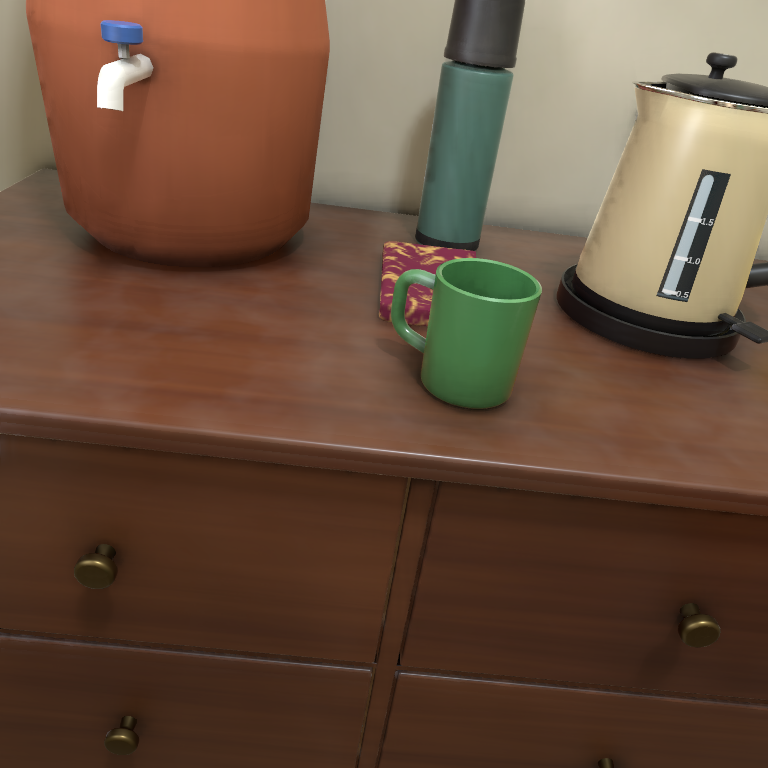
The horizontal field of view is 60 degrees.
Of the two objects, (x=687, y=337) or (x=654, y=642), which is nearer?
(x=654, y=642)

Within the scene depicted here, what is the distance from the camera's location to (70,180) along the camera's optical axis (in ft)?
1.987

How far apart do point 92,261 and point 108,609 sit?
31.7cm

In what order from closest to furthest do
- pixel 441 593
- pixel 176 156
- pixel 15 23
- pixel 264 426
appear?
pixel 264 426
pixel 441 593
pixel 176 156
pixel 15 23

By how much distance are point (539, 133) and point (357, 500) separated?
0.564 metres

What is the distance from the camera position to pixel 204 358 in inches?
19.91

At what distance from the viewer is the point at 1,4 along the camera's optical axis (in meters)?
0.757

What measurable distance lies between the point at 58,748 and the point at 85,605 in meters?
0.225

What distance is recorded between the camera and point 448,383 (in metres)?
0.482

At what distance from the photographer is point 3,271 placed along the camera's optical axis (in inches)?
23.14

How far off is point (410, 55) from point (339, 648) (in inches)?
25.60

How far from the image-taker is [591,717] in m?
0.609

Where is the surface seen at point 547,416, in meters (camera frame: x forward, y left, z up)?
(0.496, -0.122, -0.024)

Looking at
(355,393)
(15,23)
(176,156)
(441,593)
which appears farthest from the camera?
(15,23)

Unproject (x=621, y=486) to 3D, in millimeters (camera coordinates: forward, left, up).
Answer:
(447, -160, -69)

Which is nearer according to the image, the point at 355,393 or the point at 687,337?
the point at 355,393

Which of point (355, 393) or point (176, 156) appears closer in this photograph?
point (355, 393)

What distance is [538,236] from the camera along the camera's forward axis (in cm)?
86.1

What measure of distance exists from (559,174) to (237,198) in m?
0.445

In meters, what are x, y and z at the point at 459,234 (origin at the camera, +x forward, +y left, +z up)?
(0.748, -0.085, 0.169)

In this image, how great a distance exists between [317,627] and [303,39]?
0.499 metres

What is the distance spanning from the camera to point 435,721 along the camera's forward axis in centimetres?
61.7

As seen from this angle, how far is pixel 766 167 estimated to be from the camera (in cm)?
54.6
